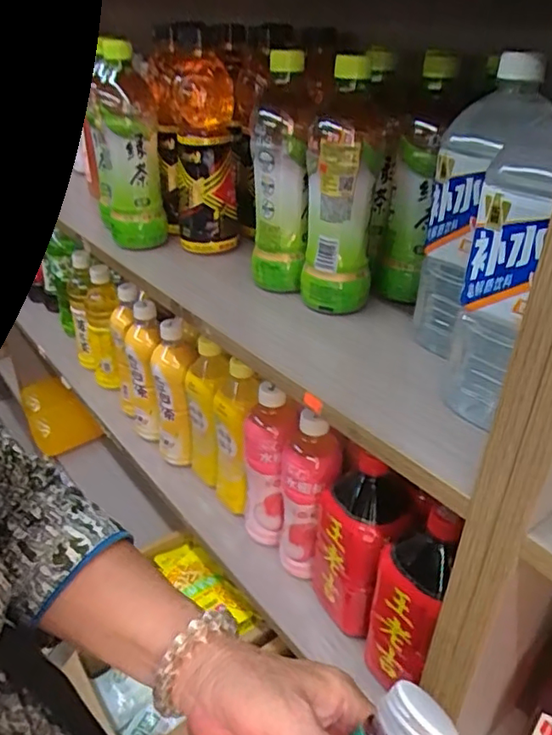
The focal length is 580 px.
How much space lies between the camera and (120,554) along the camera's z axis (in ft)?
1.19

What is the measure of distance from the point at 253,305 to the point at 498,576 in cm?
32.0

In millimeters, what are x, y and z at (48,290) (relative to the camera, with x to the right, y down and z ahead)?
(-438, -148, 1122)

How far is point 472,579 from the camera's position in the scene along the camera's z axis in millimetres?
359

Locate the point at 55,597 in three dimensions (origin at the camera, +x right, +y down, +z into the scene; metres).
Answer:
(-0.133, 0.139, 0.351)

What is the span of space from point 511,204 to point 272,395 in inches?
13.11

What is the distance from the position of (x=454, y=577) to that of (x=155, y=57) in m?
0.58

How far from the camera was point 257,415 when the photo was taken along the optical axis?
2.060 ft

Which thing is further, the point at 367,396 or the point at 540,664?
the point at 540,664

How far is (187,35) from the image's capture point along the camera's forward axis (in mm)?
553

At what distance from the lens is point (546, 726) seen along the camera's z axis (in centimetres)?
42.4

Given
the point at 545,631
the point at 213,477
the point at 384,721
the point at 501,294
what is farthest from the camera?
the point at 213,477

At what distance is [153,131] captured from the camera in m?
0.62

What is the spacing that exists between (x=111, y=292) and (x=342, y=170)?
519 mm

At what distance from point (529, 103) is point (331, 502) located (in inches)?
14.35

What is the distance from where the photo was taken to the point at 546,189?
1.011ft

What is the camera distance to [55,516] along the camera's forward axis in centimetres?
36.5

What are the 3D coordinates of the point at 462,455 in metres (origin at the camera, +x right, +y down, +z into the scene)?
(0.119, 0.056, 0.372)

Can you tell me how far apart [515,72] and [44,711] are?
44.8 centimetres

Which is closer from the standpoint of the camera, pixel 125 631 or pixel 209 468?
pixel 125 631

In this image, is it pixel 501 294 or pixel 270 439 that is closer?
pixel 501 294

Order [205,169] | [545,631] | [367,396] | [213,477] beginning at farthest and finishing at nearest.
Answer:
[213,477], [205,169], [545,631], [367,396]

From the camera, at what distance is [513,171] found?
1.100ft
